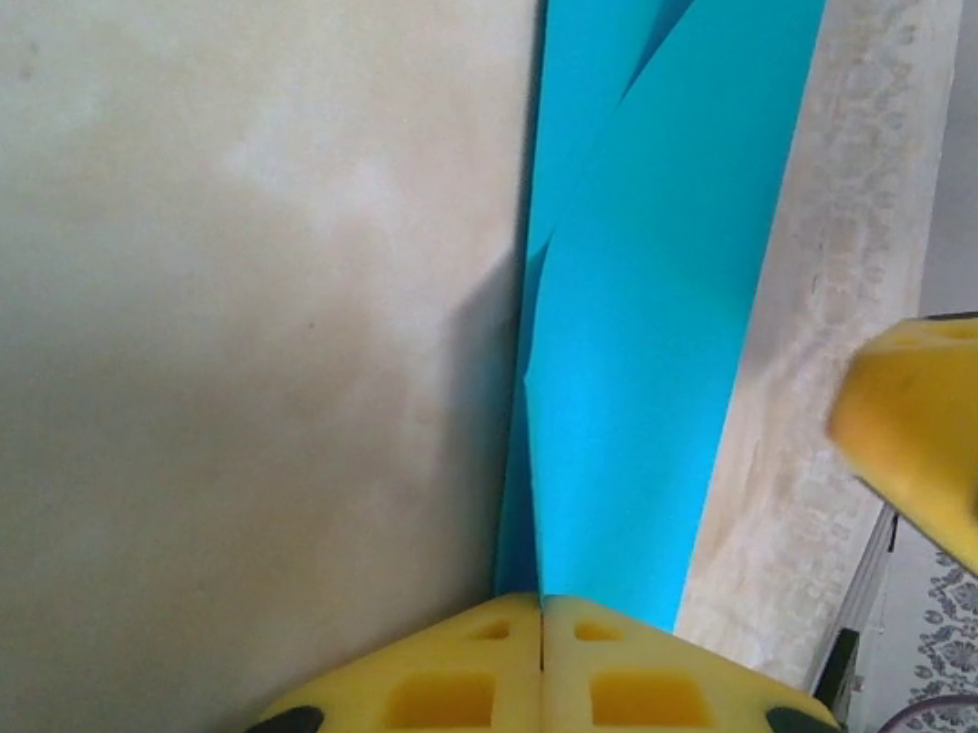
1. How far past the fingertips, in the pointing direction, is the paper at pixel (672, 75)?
I'd say 0.045 meters.
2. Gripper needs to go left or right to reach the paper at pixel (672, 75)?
Looks like right.
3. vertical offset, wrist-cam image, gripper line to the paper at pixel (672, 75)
Target offset 0.065 meters up.
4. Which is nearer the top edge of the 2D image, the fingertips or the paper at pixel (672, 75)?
The paper at pixel (672, 75) is nearer the top of the 2D image than the fingertips.
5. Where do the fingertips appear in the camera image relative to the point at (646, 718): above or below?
In the camera image, the fingertips are above the point at (646, 718).
